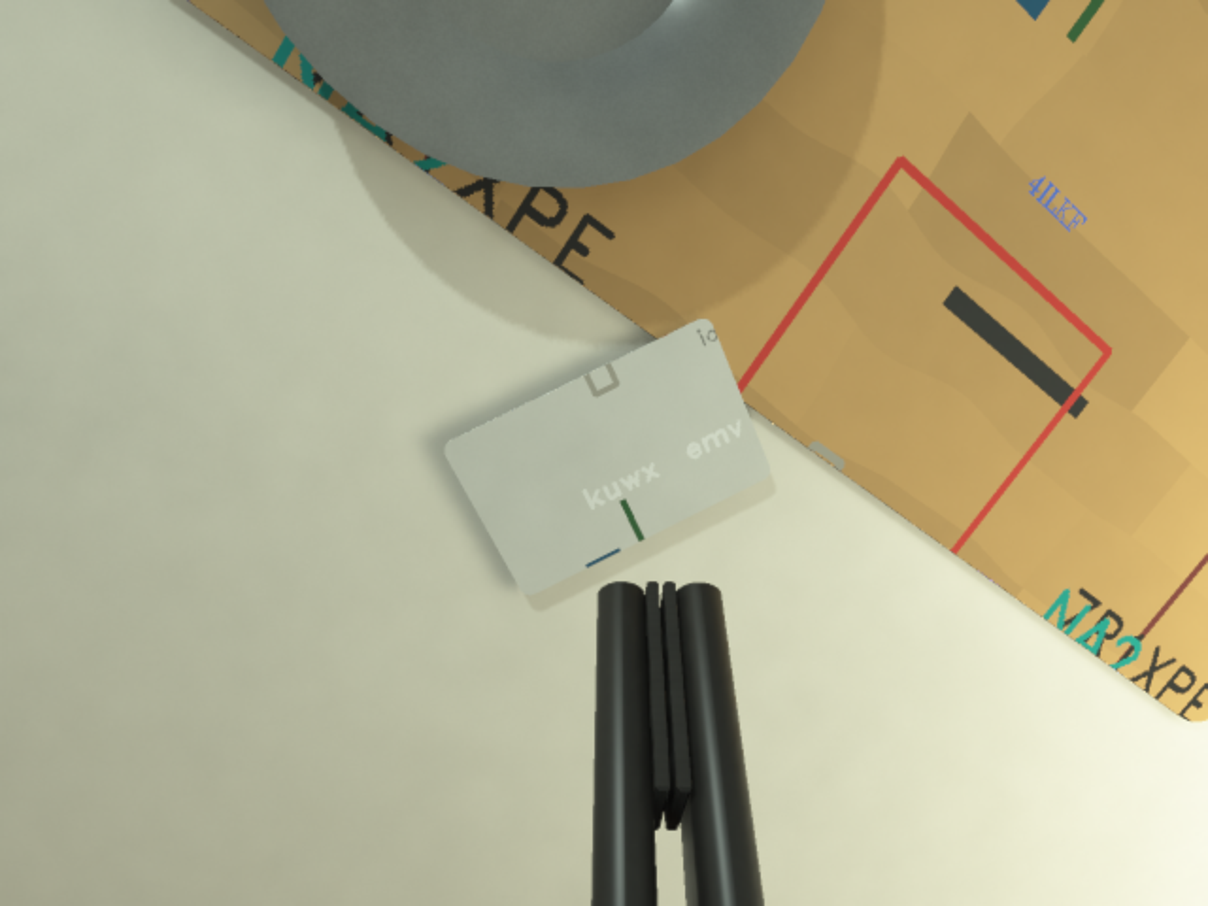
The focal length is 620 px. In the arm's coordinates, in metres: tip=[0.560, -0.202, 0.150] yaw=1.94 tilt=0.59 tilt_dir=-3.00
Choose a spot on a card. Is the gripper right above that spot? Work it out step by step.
Card: at (610, 457)
Spot straight below the gripper: (605, 503)
Offset right in the picture ~ 0.001 m
Offset up in the picture ~ 0.015 m
Picture right, in the arm's axes = (cos(yaw), sin(yaw)) = (cos(1.94), sin(1.94)) = (-0.361, 0.933)
Picture up, in the arm's axes = (-sin(yaw), cos(yaw)) = (-0.933, -0.361)
Move = offset right * picture right + offset up * picture up = 0.001 * (-0.361, 0.933) + 0.015 * (-0.933, -0.361) = (-0.014, -0.004) m
Goal = tip + move = (0.560, -0.202) + (-0.014, -0.004) = (0.546, -0.206) m
Length of the move = sqrt((-0.014)**2 + (-0.004)**2) = 0.015 m
Lined up (within 0.02 m)? 0.015 < 0.02, so yes
